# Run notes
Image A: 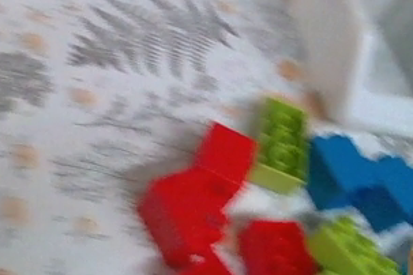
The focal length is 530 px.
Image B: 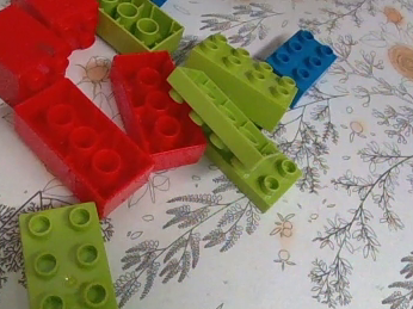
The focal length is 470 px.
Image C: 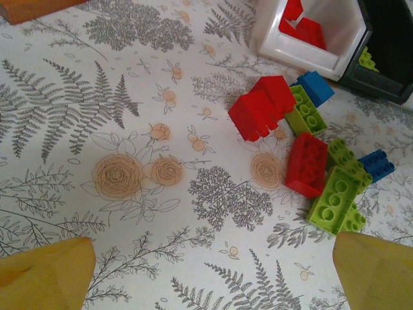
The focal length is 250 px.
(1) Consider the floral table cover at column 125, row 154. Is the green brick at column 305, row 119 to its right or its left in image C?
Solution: right
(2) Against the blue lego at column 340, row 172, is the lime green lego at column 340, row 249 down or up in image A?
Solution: down
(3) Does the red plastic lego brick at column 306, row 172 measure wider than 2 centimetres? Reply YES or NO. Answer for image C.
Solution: YES
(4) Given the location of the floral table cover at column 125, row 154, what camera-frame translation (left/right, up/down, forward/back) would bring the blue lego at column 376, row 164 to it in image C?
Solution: 27.6 centimetres left, then 1.1 centimetres up, then 8.4 centimetres back
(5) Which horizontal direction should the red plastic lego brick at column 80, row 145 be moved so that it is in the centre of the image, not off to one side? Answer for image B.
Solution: right
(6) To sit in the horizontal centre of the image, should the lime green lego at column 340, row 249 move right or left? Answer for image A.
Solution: left
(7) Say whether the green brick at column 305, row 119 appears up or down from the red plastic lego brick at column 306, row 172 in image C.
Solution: up
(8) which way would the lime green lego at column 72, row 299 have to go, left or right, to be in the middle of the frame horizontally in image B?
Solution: right
